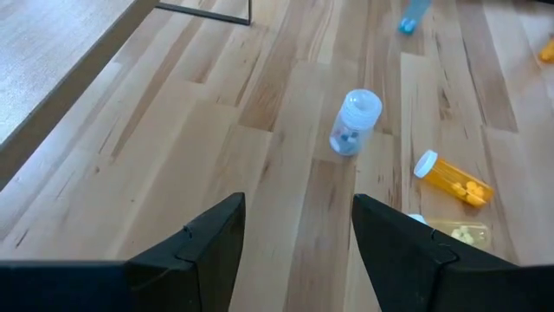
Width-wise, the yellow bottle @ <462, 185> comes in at 2.3 cm.
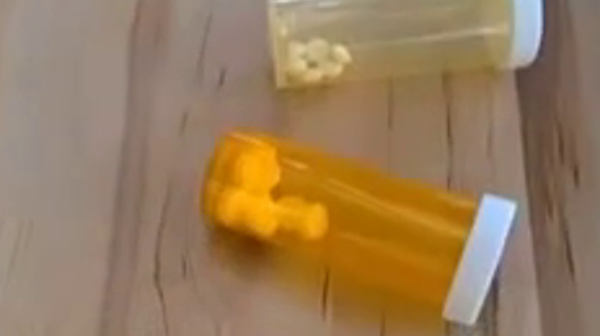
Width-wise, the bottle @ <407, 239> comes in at 2.3 cm.
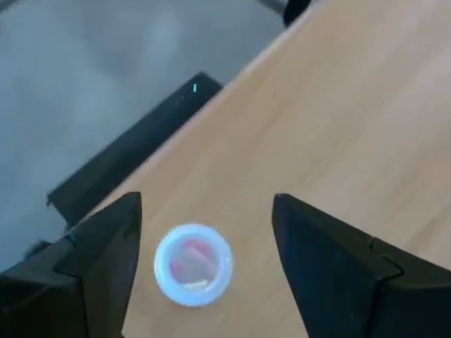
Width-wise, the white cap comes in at 4.4 cm.
